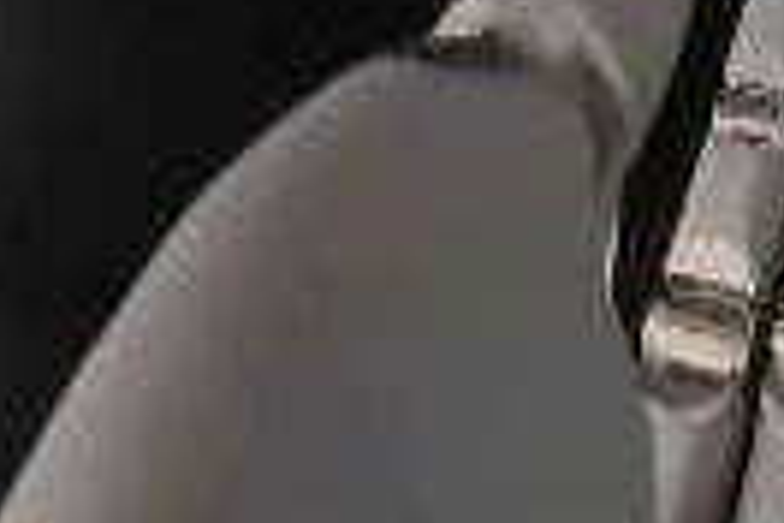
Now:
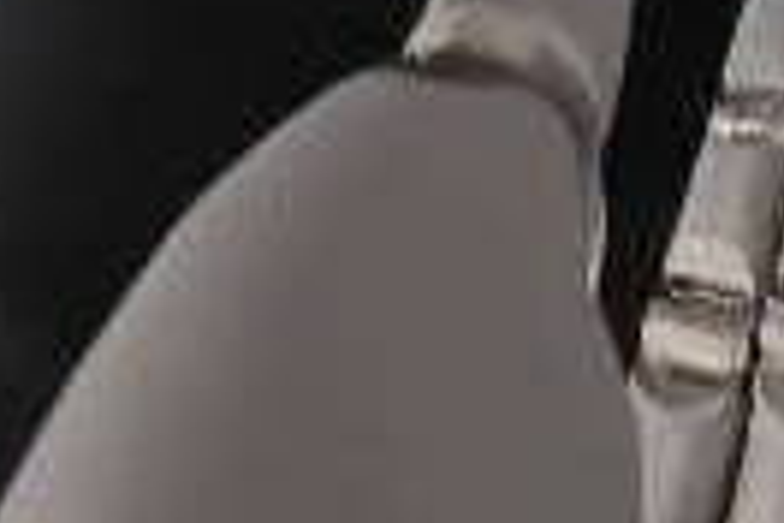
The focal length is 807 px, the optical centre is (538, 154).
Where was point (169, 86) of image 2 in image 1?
[110, 55]
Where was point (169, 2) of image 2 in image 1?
out of view
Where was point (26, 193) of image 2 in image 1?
out of view
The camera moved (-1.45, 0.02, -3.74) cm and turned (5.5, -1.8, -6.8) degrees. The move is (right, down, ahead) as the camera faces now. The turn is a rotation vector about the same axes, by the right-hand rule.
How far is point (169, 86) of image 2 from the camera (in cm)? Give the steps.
Match in image 1: (110, 55)
Lens distortion: too large to triangulate
Depth ≈ 96.0 cm
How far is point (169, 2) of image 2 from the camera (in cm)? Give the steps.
Match in image 1: out of view, so can't triangulate
Depth ≈ 100.3 cm
